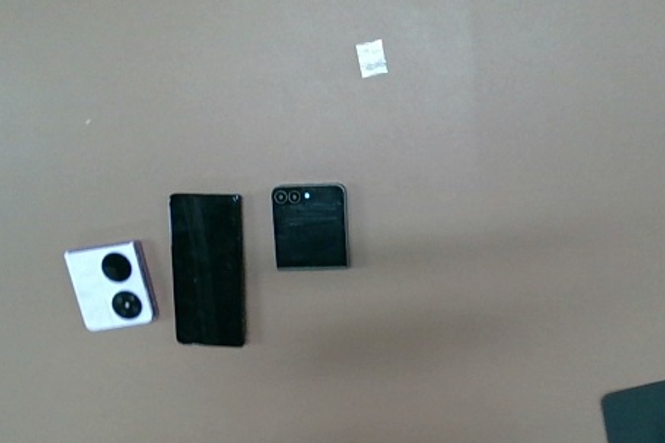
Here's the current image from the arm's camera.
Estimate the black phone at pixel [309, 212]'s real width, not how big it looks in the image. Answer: 2.8 in
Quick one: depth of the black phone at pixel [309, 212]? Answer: 21.7 in
